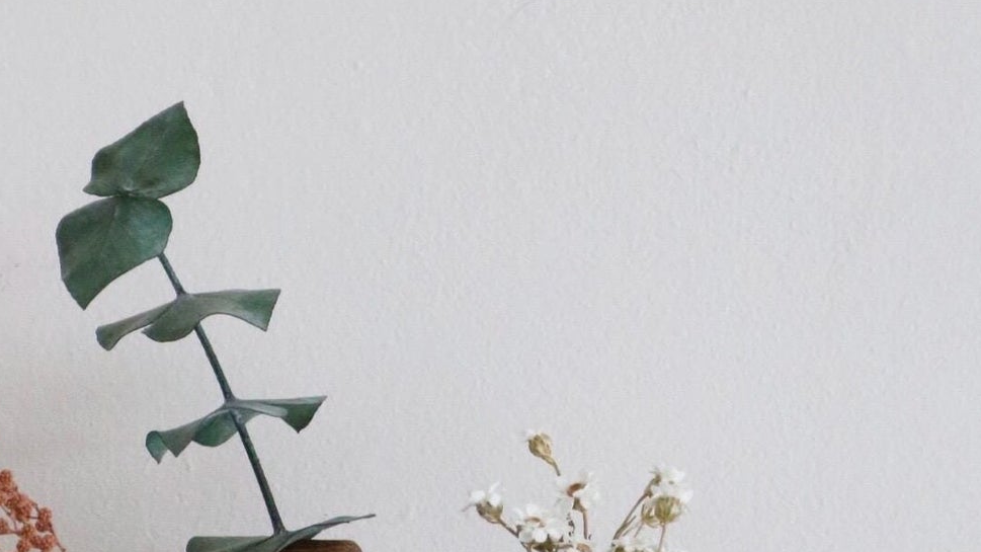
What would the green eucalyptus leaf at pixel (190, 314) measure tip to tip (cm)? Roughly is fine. 6 cm
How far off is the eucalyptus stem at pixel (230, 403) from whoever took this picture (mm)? 924 mm
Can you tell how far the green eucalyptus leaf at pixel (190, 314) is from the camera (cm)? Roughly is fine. 91 cm
